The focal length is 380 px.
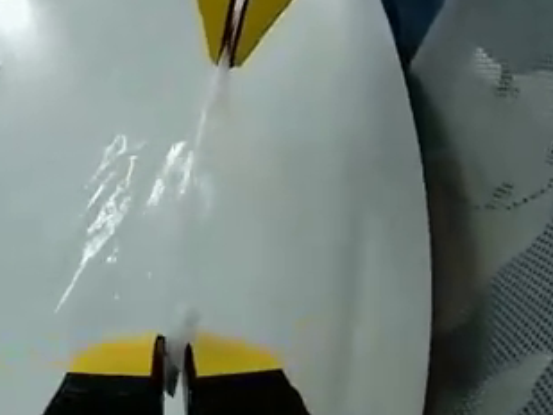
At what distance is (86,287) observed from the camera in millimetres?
239

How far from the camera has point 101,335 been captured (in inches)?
8.58

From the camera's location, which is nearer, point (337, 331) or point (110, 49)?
point (337, 331)

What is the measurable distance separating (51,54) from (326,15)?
400mm

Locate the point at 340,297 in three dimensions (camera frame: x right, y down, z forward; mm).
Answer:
(40, 54, 223)

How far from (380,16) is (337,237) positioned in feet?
0.953

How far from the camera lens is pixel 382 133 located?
0.961 feet

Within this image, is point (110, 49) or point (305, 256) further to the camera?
point (110, 49)

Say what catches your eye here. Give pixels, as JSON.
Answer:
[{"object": "clear plastic zip bag", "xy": [163, 179]}]

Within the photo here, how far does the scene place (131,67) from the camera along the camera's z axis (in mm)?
396

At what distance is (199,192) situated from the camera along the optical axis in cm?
27.9

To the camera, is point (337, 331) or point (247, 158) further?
point (247, 158)

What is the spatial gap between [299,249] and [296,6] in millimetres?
331

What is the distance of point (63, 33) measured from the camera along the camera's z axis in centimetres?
49.6

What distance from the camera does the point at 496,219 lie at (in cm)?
21.2

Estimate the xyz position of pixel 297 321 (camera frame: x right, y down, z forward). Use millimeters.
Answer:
(15, 66, 218)

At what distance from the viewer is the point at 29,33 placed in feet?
1.747

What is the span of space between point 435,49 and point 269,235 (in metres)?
0.217
